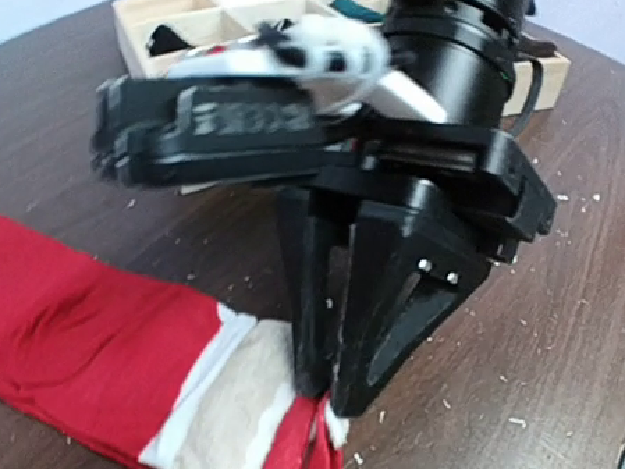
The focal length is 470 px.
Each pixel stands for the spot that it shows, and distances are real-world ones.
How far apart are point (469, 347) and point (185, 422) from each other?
0.130m

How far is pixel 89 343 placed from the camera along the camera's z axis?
18.6cm

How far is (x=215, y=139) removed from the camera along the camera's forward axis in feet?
0.311

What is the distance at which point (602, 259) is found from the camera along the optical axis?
251 mm

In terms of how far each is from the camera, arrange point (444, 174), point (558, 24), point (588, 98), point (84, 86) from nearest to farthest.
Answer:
point (444, 174)
point (84, 86)
point (588, 98)
point (558, 24)

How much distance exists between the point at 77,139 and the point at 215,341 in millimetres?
212

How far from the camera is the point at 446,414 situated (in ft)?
0.591

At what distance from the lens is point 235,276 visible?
0.227 meters

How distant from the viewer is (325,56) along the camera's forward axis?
102mm

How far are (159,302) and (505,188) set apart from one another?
15.2cm

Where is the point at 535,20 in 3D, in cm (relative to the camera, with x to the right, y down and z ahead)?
(35.8, -35.3, 65.0)

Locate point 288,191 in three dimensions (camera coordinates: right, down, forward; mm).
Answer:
(-8, -15, 166)

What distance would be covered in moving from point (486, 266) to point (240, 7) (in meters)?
0.322

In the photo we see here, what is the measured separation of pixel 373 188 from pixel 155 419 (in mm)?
117

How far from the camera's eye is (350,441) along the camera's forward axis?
0.560 ft

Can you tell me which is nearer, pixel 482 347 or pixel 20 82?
pixel 482 347

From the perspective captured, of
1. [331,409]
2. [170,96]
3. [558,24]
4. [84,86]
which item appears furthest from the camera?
[558,24]

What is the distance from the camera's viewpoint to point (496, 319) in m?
0.217

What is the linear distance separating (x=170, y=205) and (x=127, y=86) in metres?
0.179

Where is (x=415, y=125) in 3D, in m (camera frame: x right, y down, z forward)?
(0.031, -0.033, 0.137)

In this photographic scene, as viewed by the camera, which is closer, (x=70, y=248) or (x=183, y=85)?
(x=183, y=85)

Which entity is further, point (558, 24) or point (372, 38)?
point (558, 24)

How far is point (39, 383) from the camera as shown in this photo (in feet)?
0.559
